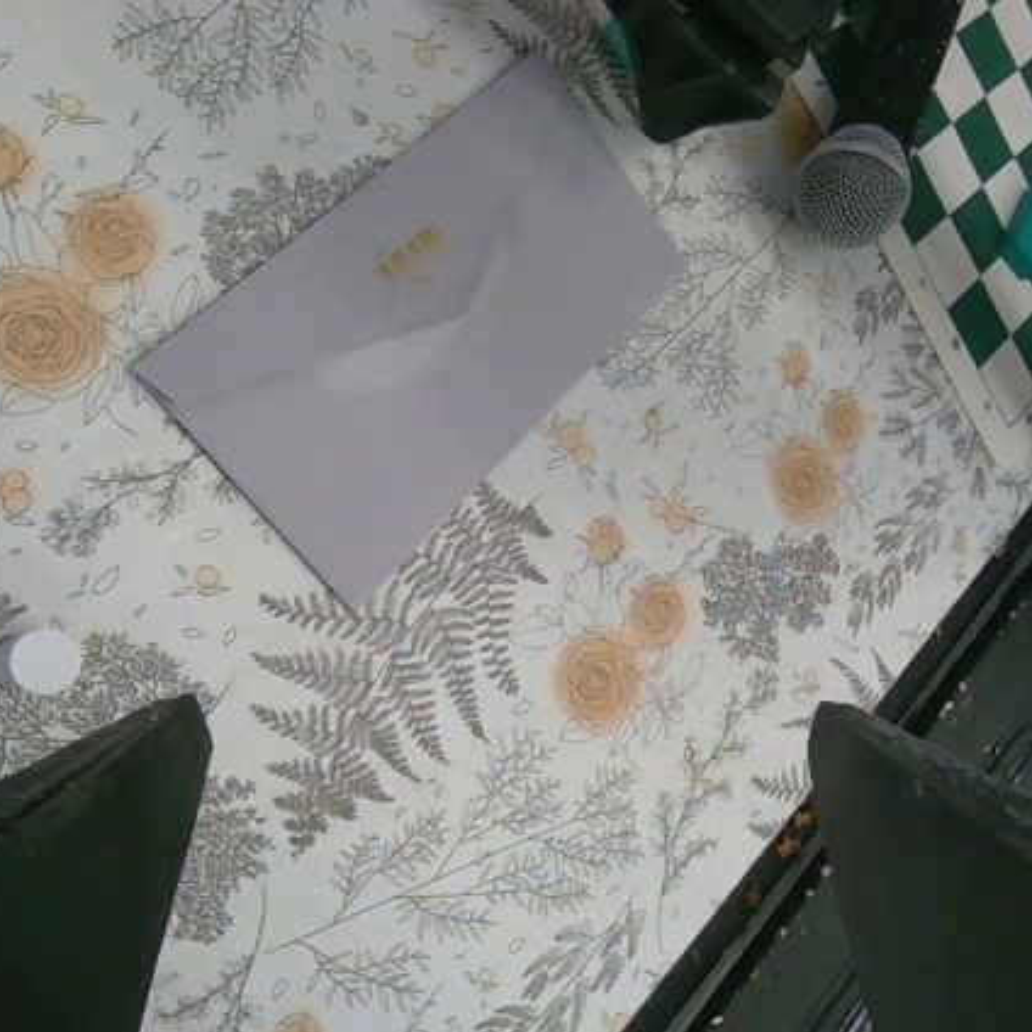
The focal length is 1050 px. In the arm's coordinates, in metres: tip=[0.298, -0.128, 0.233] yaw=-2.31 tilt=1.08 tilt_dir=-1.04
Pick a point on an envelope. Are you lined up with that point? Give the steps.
Envelope: at (397, 346)
Going straight down, the gripper lands at: (181, 726)
Error right in the image ~ 0.070 m
Error up in the image ~ 0.138 m
Image right, in the arm's axes = (cos(yaw), sin(yaw)) = (cos(-2.31), sin(-2.31)) = (-0.674, -0.739)
Image up, in the arm's axes = (-sin(yaw), cos(yaw)) = (0.739, -0.674)
Move = error right * image right + error up * image up = 0.070 * (-0.674, -0.739) + 0.138 * (0.739, -0.674) = (0.055, -0.145) m
New position = tip + move = (0.298, -0.128) + (0.055, -0.145) = (0.353, -0.273) m
Length of the move = sqrt(0.055**2 + (-0.145)**2) = 0.155 m
Lined up (within 0.02 m)? 0.155 >= 0.02, so no
